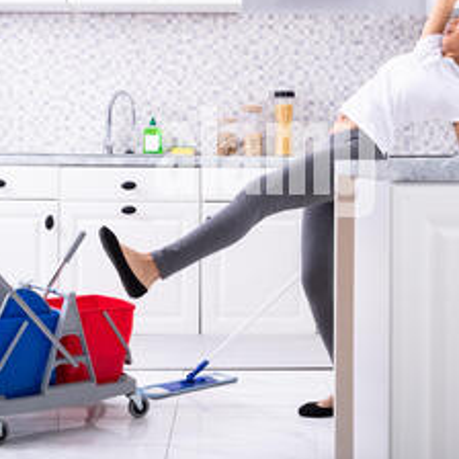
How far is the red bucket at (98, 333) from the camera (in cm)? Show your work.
Endpoints: (99, 294), (100, 383)
True span ≈ 27.5 cm
Span in the image = sqrt((100 - 99)^2 + (383 - 294)^2) = 89 px
Focal length ≈ 800 px
Depth = focal length * true span / span in the image = 800 * 27.5 / 89 = 247.2 cm
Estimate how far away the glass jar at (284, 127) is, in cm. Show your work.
Endpoints: (284, 89), (284, 156)
True span ≈ 32.9 cm
Span in the image = 156 - 89 = 67 px
Depth = focal length * true span / span in the image = 800 * 32.9 / 67 = 392.8 cm
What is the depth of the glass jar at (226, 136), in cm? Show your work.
Endpoints: (228, 115), (227, 156)
True span ≈ 19.8 cm
Span in the image = sqrt((228 - 227)^2 + (156 - 115)^2) = 41 px
Depth = focal length * true span / span in the image = 800 * 19.8 / 41 = 386.3 cm
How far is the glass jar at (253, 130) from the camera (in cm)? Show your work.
Endpoints: (253, 104), (253, 156)
True span ≈ 26.0 cm
Span in the image = 156 - 104 = 52 px
Depth = focal length * true span / span in the image = 800 * 26.0 / 52 = 400.0 cm
